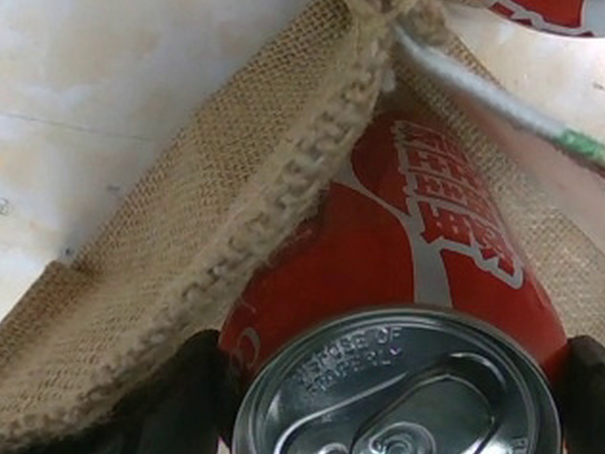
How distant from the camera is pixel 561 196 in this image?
221 mm

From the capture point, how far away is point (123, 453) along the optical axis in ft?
0.30

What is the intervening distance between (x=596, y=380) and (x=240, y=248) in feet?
0.20

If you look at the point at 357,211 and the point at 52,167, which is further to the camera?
the point at 52,167

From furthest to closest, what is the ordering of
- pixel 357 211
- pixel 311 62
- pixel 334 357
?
pixel 311 62, pixel 357 211, pixel 334 357

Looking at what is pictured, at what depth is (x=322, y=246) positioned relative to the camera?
126 mm

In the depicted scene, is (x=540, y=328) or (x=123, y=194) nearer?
(x=540, y=328)

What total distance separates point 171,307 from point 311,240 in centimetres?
3.1

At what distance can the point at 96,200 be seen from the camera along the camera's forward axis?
0.23 m

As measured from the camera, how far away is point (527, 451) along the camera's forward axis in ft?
0.38

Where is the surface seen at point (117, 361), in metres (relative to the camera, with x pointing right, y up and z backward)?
(-0.024, -0.018, -0.102)

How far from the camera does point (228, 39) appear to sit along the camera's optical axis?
21.8cm

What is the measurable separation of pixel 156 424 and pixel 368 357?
3.1 centimetres

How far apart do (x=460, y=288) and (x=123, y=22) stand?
0.14 meters

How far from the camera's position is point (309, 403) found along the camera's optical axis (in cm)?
11.4

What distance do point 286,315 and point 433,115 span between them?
111mm

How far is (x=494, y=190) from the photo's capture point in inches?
8.80

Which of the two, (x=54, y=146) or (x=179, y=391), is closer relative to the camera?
(x=179, y=391)

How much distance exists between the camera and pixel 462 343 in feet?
0.36

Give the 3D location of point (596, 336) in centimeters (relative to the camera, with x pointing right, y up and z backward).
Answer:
(9.7, -3.6, -23.6)

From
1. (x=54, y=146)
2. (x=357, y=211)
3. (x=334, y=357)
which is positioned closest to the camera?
(x=334, y=357)

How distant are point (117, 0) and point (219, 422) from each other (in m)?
0.14

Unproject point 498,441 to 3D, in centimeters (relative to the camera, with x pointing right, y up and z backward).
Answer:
(3.1, -3.4, -11.5)
